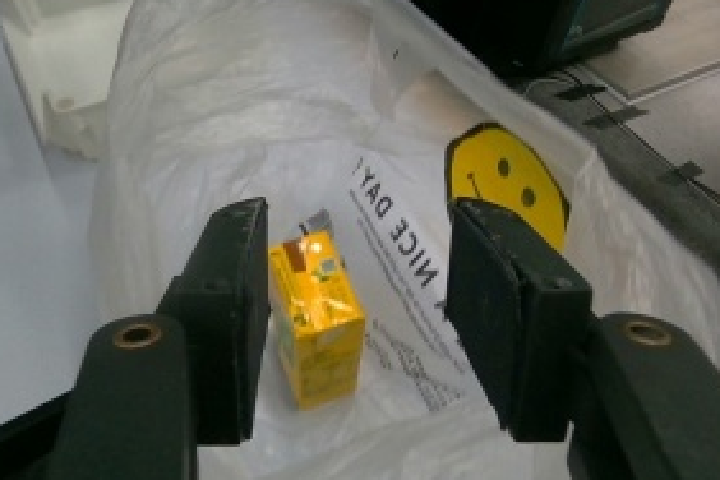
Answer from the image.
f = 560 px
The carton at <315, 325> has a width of 4.1 cm.
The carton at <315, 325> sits 29.6 cm from the camera.
